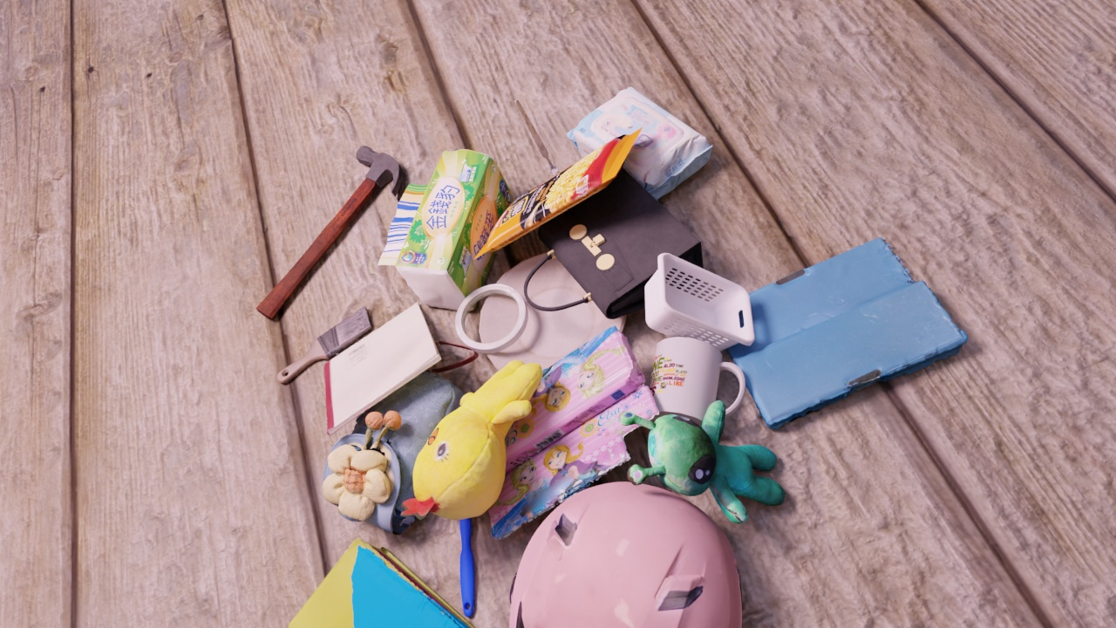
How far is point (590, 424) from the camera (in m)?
0.864
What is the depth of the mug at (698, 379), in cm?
88.6
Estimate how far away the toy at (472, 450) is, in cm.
85.6
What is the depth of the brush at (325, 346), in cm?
108.3
